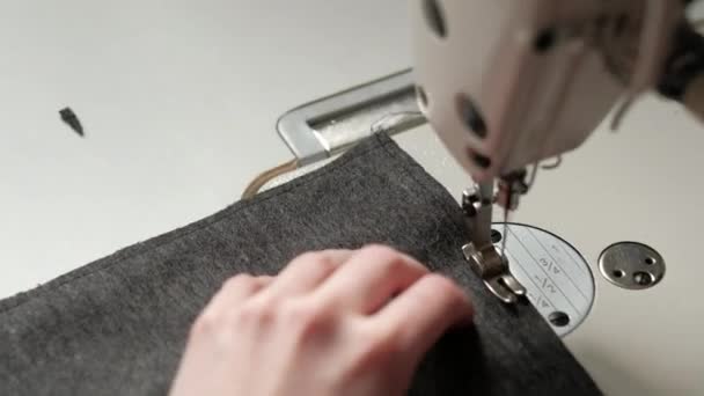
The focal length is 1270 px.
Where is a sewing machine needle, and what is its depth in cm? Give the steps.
Position in the image: (505, 233)
Edges: (503, 257), (506, 209)
Apparent span = √((506 - 503)² + (257 - 209)²) = 48 px
Actual span ≈ 2.1 cm
Depth = focal length × actual span / apparent span = 1270 × 2.1 / 48 = 55.6 cm
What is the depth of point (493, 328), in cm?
50.5
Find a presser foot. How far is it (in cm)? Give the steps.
Position in the image: (495, 272)
Edges: (468, 243), (518, 300)
Apparent span = √((518 - 468)² + (300 - 243)²) = 76 px
Actual span ≈ 3.1 cm
Depth = focal length × actual span / apparent span = 1270 × 3.1 / 76 = 51.8 cm
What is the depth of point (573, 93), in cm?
42.1
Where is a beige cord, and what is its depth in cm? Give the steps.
Position in the image: (269, 177)
Edges: (242, 195), (297, 160)
Apparent span = √((297 - 242)² + (195 - 160)²) = 65 px
Actual span ≈ 3.0 cm
Depth = focal length × actual span / apparent span = 1270 × 3.0 / 65 = 58.6 cm
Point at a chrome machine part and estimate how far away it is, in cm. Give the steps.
Position in the image: (351, 117)
Edges: (284, 140), (419, 95)
Apparent span = √((419 - 284)² + (140 - 95)²) = 142 px
Actual span ≈ 7.1 cm
Depth = focal length × actual span / apparent span = 1270 × 7.1 / 142 = 63.5 cm
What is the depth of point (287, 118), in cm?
63.2
